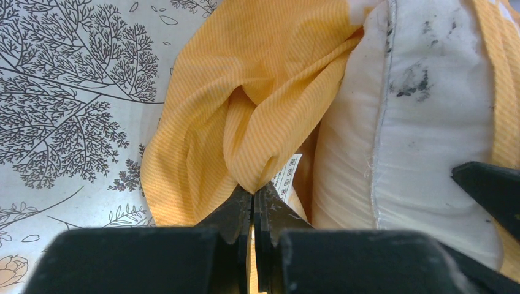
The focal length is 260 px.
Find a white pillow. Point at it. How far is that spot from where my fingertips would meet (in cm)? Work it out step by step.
Where the fingertips would meet: pixel (257, 183), depth: about 14.9 cm
White pillow: pixel (406, 122), depth: about 13.6 cm
Ahead = object depth - fingertip depth = 13.6 - 14.9 = -1.3 cm
Right of the fingertips: about 7.8 cm
Down from the fingertips: about -3.3 cm
Total distance = sqrt(ahead^2 + right^2 + down^2) = sqrt((-1.3)^2 + 7.8^2 + (-3.3)^2) = 8.6 cm
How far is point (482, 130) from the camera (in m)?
0.119
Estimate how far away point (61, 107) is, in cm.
13.8
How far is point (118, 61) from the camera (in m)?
0.152
